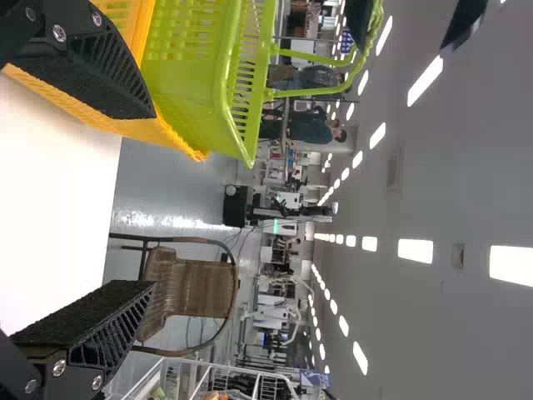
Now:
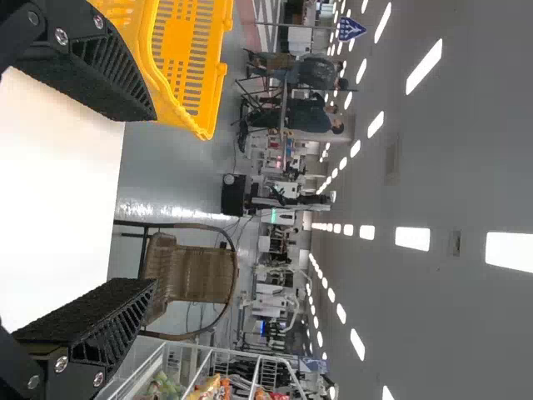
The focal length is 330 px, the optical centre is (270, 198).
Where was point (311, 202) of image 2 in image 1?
[313, 214]
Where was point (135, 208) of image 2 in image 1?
[135, 220]
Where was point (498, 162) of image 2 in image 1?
[501, 174]
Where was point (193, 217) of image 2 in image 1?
[195, 227]
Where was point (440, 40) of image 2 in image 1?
[439, 55]
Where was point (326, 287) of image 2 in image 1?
[329, 299]
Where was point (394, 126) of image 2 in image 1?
[395, 138]
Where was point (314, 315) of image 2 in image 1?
[316, 327]
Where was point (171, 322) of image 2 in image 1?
[170, 337]
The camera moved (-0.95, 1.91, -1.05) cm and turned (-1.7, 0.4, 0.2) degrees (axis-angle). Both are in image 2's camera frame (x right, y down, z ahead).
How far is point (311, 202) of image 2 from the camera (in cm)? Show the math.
Same point in image 1: (313, 214)
Lens distortion: small
With the camera's turn undone = (313, 214) rotated by (1.7, -0.4, -0.2) degrees = (311, 204)
Disparity in y = 204 − 202 = 2 px, too small to triangulate
Estimated depth ≈ 466.0 cm
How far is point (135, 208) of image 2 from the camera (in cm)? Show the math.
Same point in image 1: (135, 220)
Lens distortion: small
With the camera's turn undone = (135, 220) rotated by (1.7, -0.4, -0.2) degrees = (133, 211)
Disparity in y = 211 − 208 = 3 px, too small to triangulate
Estimated depth ≈ 217.1 cm
